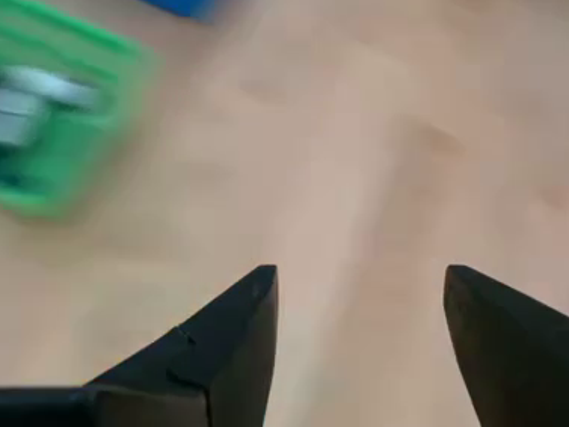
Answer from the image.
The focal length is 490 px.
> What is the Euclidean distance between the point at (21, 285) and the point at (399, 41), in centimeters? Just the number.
32.3
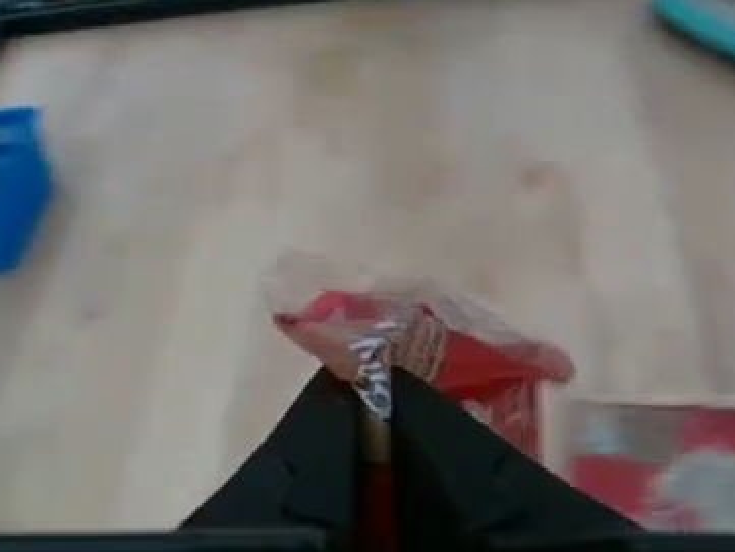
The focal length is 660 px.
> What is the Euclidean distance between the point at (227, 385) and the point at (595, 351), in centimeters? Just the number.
18.8
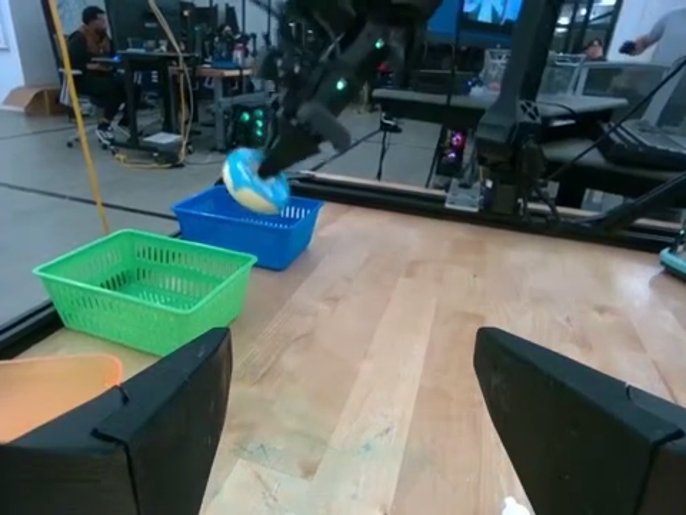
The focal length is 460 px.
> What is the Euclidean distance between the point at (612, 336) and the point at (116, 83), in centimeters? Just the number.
416.3
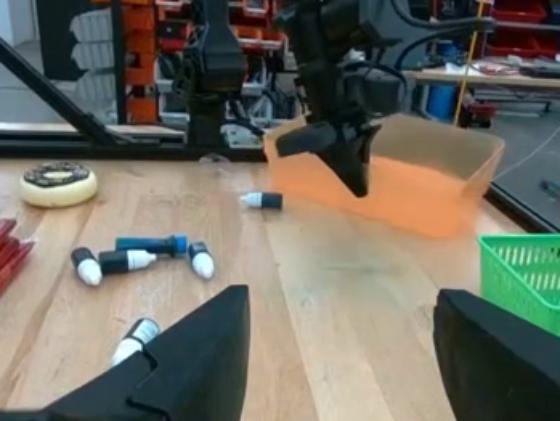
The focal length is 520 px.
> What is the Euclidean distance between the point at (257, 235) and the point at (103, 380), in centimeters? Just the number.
47.8
